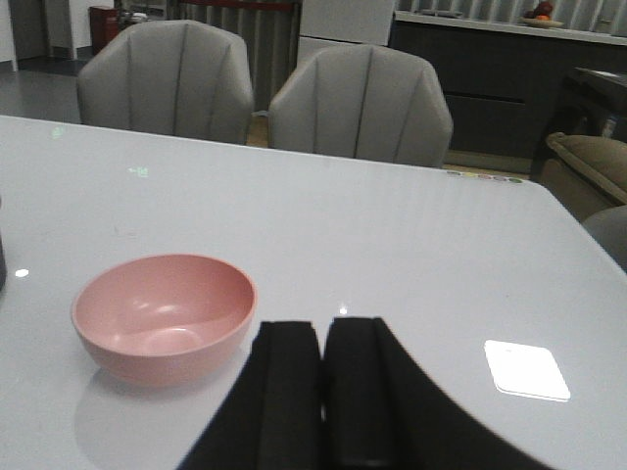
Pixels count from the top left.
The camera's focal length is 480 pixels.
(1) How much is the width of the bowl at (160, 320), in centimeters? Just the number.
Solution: 12.2
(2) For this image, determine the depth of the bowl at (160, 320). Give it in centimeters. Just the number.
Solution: 41.7
